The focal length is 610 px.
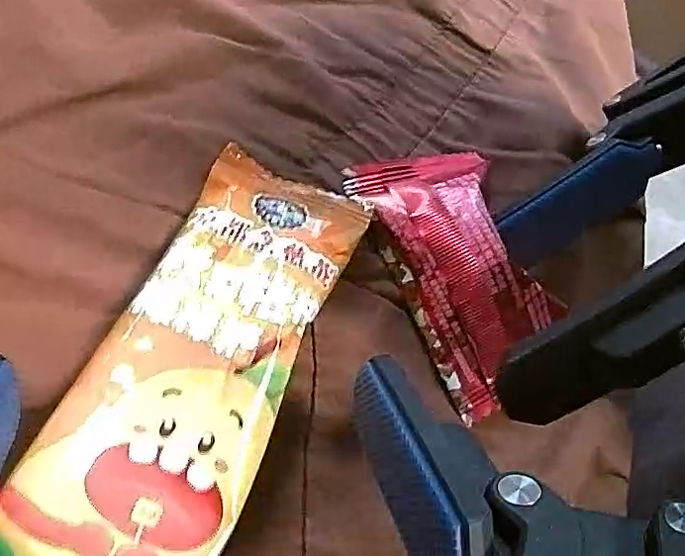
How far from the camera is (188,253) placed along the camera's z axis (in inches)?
5.38

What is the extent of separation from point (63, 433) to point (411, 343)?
0.090m

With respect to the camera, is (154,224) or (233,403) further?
(154,224)

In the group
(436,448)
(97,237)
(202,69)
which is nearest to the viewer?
(436,448)

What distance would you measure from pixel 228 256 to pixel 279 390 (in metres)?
0.033

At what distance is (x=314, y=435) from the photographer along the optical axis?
0.143 meters

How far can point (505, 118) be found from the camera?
0.203 metres

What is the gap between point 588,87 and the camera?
0.233 metres

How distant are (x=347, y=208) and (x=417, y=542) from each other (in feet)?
0.300

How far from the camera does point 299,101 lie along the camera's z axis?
0.571ft

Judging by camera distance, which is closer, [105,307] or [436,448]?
[436,448]

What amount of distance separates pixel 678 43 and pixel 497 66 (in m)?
1.813

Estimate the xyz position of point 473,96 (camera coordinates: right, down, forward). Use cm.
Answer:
(4.7, -6.0, 20.1)

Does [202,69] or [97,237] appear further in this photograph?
[202,69]

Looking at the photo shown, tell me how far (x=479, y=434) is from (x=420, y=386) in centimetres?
2.3

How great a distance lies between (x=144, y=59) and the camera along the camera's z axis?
159 mm

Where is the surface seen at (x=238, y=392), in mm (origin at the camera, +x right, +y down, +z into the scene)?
(-21, 23, 122)

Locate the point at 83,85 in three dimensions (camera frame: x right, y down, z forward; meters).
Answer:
(-0.069, -0.052, 0.150)

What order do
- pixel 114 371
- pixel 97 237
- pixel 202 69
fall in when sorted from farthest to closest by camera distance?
pixel 202 69, pixel 97 237, pixel 114 371

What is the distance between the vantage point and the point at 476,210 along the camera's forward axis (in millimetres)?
166

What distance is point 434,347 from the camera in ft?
0.532

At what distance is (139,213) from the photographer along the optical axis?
14.5 centimetres
